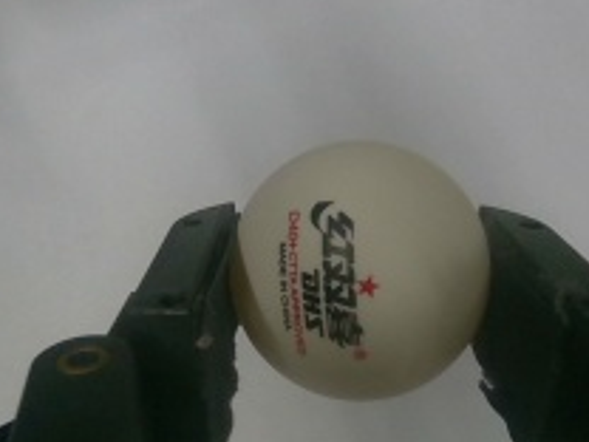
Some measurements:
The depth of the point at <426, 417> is 24.9 cm.
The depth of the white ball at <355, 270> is 8.2 cm.
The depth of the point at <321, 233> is 8.4 cm.
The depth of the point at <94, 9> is 26.2 cm.
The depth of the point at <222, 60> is 26.5 cm.
